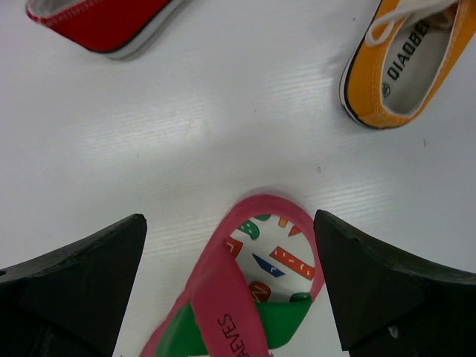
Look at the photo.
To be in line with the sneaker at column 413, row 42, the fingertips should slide 13.5 cm right.
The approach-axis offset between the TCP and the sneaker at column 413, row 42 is 13.5 cm.
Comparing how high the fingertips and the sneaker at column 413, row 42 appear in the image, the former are lower.
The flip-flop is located 8.8 cm from the end effector's fingertips.
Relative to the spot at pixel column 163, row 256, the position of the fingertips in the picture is higher.
